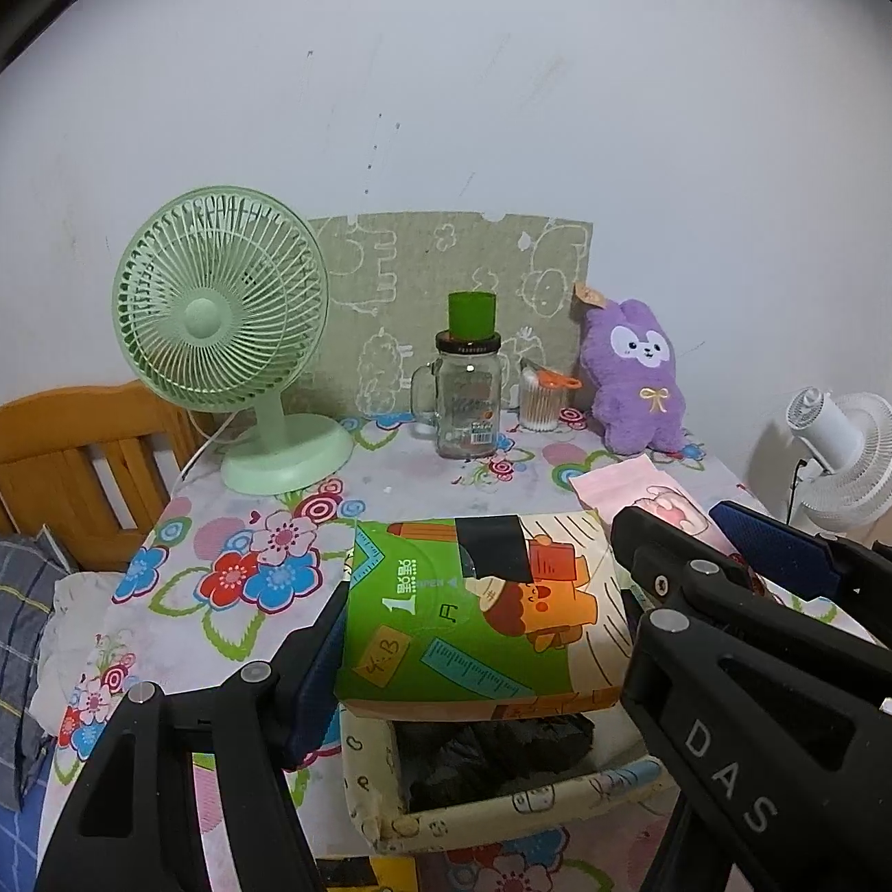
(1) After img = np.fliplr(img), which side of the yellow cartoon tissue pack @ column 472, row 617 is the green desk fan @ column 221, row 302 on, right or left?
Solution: right
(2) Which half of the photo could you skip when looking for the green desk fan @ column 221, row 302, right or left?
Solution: right
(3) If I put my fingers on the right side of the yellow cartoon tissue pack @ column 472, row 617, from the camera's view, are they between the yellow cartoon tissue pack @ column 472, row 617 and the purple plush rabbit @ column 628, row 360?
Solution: yes
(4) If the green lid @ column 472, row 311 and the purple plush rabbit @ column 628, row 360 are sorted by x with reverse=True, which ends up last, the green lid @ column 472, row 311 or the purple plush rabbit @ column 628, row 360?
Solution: the green lid
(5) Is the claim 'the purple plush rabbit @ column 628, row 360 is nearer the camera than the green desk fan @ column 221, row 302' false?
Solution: yes
